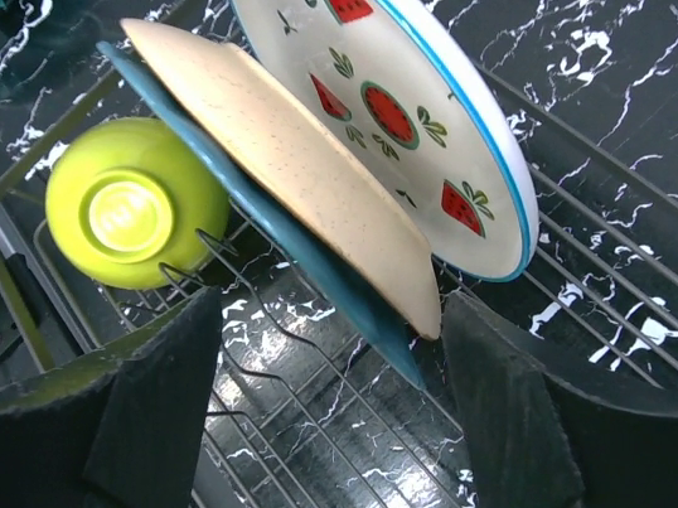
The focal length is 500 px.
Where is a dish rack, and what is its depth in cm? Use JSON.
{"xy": [325, 445], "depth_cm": 31.1}
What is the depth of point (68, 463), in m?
0.060
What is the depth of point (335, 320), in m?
0.330
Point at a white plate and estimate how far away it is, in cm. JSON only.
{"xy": [332, 23], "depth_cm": 21.2}
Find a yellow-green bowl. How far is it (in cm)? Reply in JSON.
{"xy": [130, 197], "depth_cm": 26.3}
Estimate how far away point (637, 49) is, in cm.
32.8
